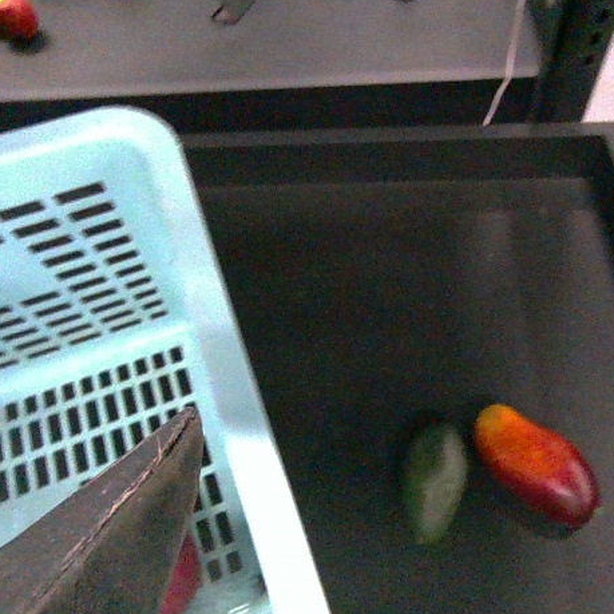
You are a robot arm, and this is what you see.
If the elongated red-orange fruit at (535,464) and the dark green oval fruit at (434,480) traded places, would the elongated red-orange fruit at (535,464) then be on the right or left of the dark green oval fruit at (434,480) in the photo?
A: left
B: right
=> A
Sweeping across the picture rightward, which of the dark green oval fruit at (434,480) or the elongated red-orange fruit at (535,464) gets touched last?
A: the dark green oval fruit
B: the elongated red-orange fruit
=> B
